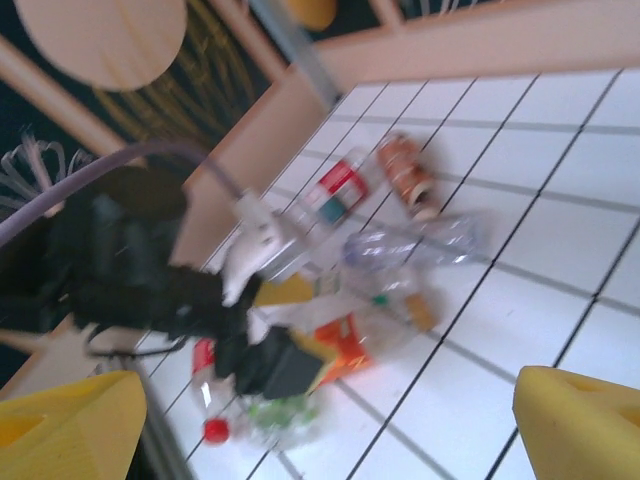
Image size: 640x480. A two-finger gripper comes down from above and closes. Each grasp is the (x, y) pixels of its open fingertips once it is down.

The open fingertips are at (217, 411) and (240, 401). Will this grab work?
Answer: No

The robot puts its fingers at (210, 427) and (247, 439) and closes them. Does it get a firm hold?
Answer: Yes

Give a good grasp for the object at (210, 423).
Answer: [[226, 456], [229, 413]]

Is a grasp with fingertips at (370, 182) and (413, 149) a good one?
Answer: No

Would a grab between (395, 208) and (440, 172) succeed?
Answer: Yes

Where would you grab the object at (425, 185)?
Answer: [[399, 212], [442, 182]]

